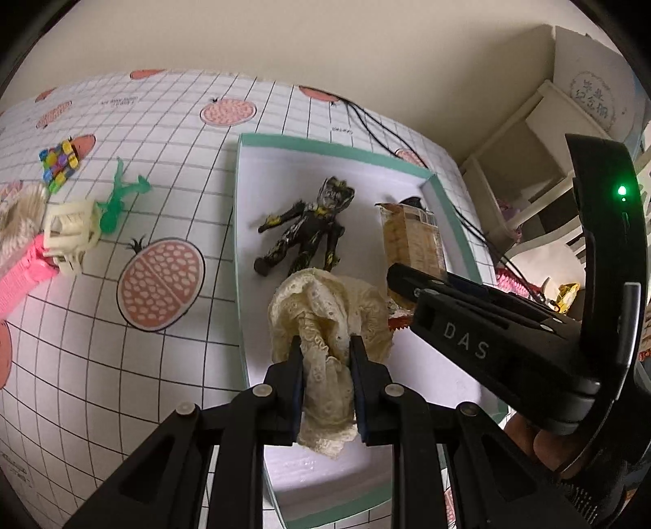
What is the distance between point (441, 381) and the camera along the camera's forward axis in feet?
0.64

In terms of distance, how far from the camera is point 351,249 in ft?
0.69

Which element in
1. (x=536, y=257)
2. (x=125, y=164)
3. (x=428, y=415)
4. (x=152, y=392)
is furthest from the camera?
(x=536, y=257)

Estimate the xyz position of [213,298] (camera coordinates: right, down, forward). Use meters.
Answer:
(-0.074, 0.013, 0.156)

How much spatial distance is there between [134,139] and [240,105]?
0.14 metres

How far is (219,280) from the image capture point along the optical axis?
0.530 ft

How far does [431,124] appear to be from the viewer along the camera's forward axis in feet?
1.31

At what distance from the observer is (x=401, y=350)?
0.19m

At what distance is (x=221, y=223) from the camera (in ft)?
0.58

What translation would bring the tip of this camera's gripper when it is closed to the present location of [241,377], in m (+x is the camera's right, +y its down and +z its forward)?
(-0.052, 0.027, 0.013)

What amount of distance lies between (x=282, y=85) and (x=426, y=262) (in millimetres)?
329

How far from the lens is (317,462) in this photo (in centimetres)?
13.6

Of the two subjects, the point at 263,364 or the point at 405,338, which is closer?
the point at 263,364

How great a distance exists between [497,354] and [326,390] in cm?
6.6

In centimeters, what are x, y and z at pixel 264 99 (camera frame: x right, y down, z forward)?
(-7.9, -23.7, 26.0)

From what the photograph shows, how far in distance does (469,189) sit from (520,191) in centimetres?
24.8

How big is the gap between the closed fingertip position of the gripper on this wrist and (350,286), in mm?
34

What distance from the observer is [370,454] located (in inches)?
5.90

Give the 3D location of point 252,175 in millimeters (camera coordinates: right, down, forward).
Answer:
(-63, -92, 200)

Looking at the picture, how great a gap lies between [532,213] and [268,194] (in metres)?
0.40

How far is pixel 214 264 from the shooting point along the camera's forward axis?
0.17 meters

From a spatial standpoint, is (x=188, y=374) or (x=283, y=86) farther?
(x=283, y=86)

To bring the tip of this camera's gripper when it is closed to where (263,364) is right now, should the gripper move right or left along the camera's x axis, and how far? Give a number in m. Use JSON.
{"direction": "left", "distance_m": 0.039}

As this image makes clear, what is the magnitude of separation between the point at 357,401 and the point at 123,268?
172 millimetres

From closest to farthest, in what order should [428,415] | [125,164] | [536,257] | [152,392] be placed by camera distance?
[428,415] → [152,392] → [125,164] → [536,257]

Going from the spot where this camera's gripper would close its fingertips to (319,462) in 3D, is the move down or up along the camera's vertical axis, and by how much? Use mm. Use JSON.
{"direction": "down", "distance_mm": 89}

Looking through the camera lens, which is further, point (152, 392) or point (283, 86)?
point (283, 86)
